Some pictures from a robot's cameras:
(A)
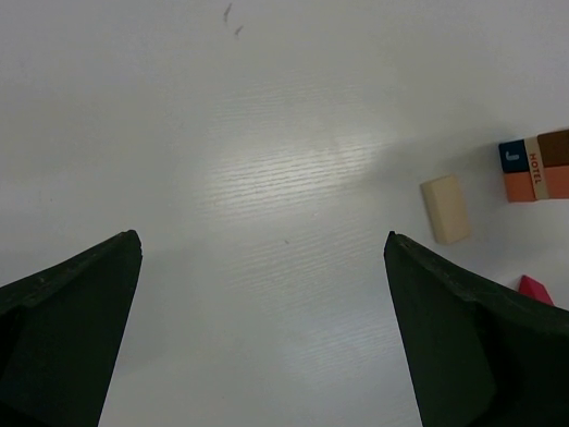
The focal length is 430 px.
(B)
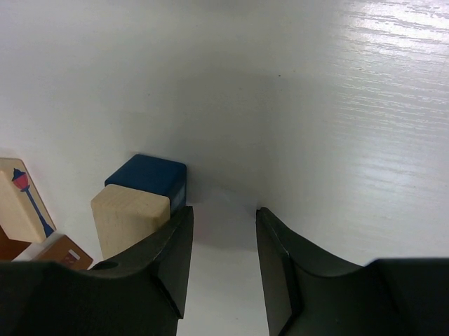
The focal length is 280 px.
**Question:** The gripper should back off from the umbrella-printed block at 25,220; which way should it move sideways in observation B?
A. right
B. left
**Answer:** A.

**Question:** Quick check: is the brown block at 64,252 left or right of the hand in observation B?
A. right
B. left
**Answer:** B.

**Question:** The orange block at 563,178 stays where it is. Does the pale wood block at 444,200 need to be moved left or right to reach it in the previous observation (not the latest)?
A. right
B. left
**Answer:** A.

